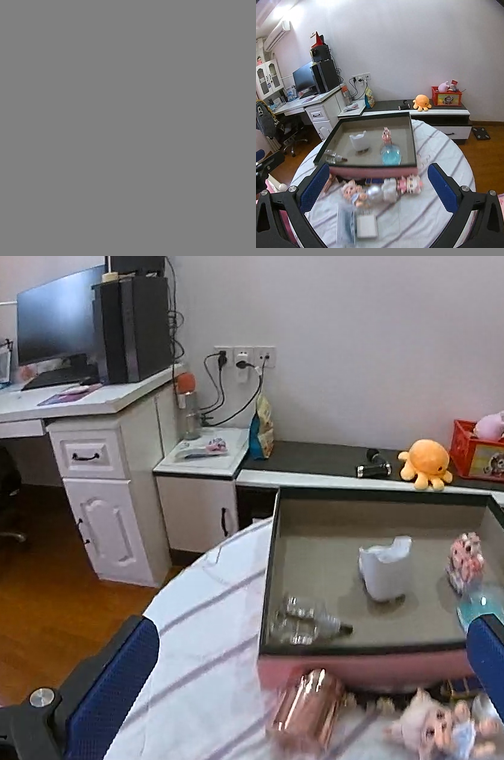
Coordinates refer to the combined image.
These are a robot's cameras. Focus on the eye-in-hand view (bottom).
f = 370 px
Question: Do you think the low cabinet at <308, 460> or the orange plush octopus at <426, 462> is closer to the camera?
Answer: the orange plush octopus

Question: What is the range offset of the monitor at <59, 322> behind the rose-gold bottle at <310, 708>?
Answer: 105.2 cm

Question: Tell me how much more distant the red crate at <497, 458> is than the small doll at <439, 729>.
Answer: 92.2 cm

